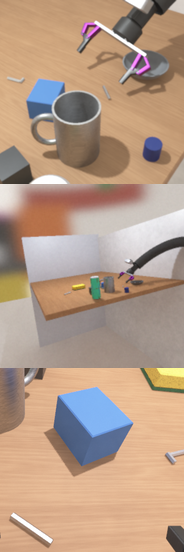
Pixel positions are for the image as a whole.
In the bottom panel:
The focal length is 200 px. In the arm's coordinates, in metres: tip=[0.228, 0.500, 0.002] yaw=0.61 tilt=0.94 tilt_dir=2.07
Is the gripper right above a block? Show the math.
Block: at (90, 424)
Where the gripper would land if lowered vertically: (71, 547)
Gap right in the picture ≈ 0.010 m
Gap up in the picture ≈ 0.099 m
Picture right, in the arm's axes = (cos(yaw), sin(yaw)) = (cos(0.61), sin(0.61)) = (0.820, 0.573)
Picture up, in the arm's axes = (-sin(yaw), cos(yaw)) = (-0.573, 0.820)
Move = gap right × picture right + gap up × picture up = 0.010 × (0.820, 0.573) + 0.099 × (-0.573, 0.820) = (-0.049, 0.087) m
Target = tip + move = (0.228, 0.500) + (-0.049, 0.087) = (0.179, 0.587) m
Distance to move = √((-0.049)² + 0.087²) = 0.100 m
Lined up (within 0.02 m)? 0.100 ≥ 0.02, so no
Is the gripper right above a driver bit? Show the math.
Driver bit: at (31, 528)
Where the gripper would land if lowered vertically: (71, 547)
Gap right in the picture ≈ -0.034 m
Gap up in the picture ≈ 0.012 m
Picture right, in the arm's axes = (cos(yaw), sin(yaw)) = (cos(0.61), sin(0.61)) = (0.820, 0.573)
Picture up, in the arm's axes = (-sin(yaw), cos(yaw)) = (-0.573, 0.820)
Move = gap right × picture right + gap up × picture up = -0.034 × (0.820, 0.573) + 0.012 × (-0.573, 0.820) = (-0.035, -0.010) m
Target = tip + move = (0.228, 0.500) + (-0.035, -0.010) = (0.193, 0.490) m
Distance to move = √((-0.035)² + (-0.010)²) = 0.036 m
Lined up (within 0.02 m)? 0.036 ≥ 0.02, so no
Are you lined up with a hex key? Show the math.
Hex key: at (175, 454)
Where the gripper would land if lowered vertically: (71, 547)
Gap right in the picture ≈ 0.129 m
Gap up in the picture ≈ 0.115 m
Picture right, in the arm's axes = (cos(yaw), sin(yaw)) = (cos(0.61), sin(0.61)) = (0.820, 0.573)
Picture up, in the arm's axes = (-sin(yaw), cos(yaw)) = (-0.573, 0.820)
Move = gap right × picture right + gap up × picture up = 0.129 × (0.820, 0.573) + 0.115 × (-0.573, 0.820) = (0.040, 0.168) m
Target = tip + move = (0.228, 0.500) + (0.040, 0.168) = (0.268, 0.668) m
Distance to move = √(0.040² + 0.168²) = 0.173 m
Lined up (within 0.02 m)? 0.173 ≥ 0.02, so no
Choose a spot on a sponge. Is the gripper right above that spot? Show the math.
Sponge: at (164, 369)
Where the gripper would land if lowered vertically: (71, 547)
Gap right in the picture ≈ 0.146 m
Gap up in the picture ≈ 0.270 m
Picture right, in the arm's axes = (cos(yaw), sin(yaw)) = (cos(0.61), sin(0.61)) = (0.820, 0.573)
Picture up, in the arm's axes = (-sin(yaw), cos(yaw)) = (-0.573, 0.820)
Move = gap right × picture right + gap up × picture up = 0.146 × (0.820, 0.573) + 0.270 × (-0.573, 0.820) = (-0.035, 0.305) m
Target = tip + move = (0.228, 0.500) + (-0.035, 0.305) = (0.193, 0.805) m
Distance to move = √((-0.035)² + 0.305²) = 0.307 m
Lined up (within 0.02 m)? 0.307 ≥ 0.02, so no
